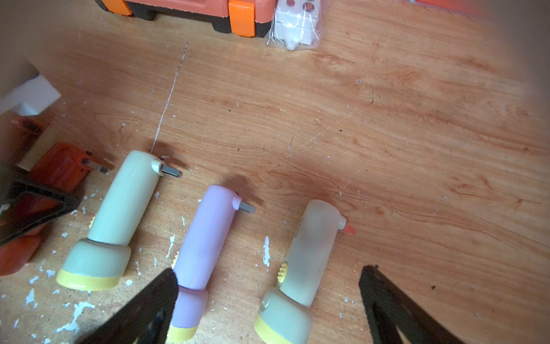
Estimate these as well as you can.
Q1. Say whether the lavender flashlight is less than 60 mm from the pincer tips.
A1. no

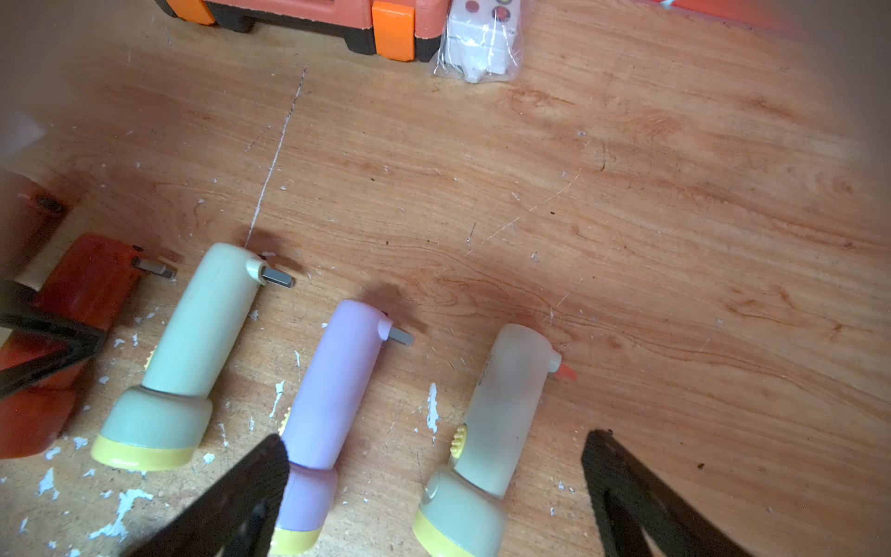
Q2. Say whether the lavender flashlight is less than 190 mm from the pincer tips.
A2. yes

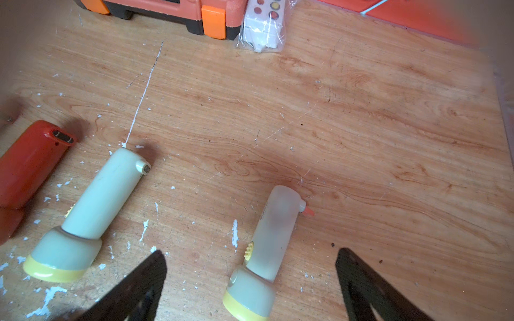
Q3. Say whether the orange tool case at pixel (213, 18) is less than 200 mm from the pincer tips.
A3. no

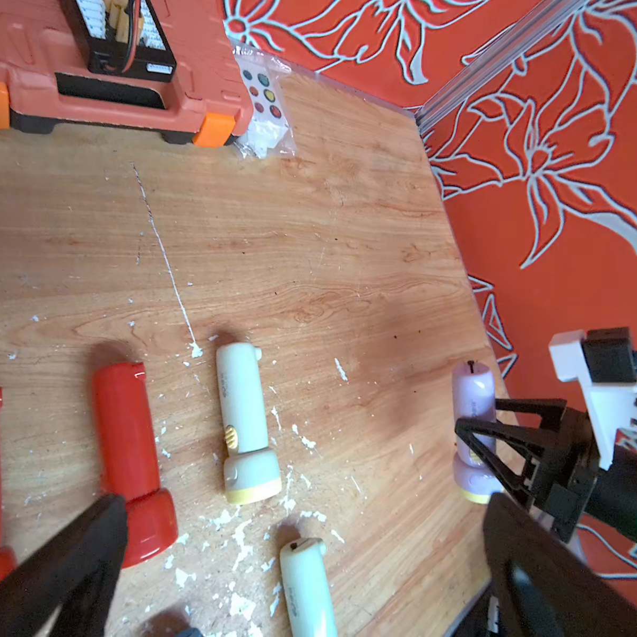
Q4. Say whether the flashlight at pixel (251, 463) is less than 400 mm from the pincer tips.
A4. yes

